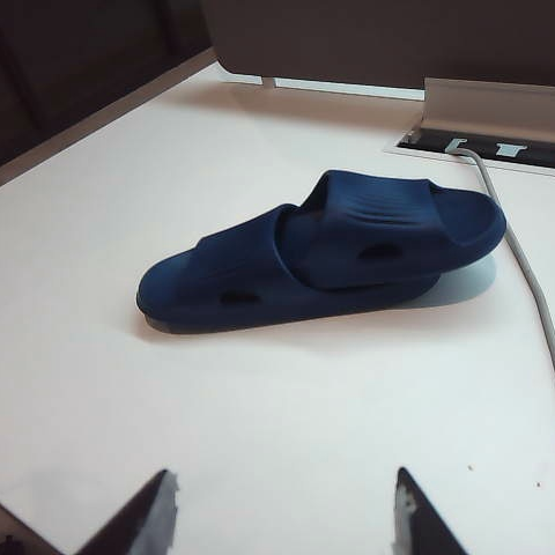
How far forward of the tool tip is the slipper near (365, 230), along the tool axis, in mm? Roughly 308 mm.
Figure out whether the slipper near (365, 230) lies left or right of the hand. Right, that's it.
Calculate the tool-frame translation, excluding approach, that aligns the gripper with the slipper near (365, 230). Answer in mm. It's 27 mm to the right and 103 mm down.
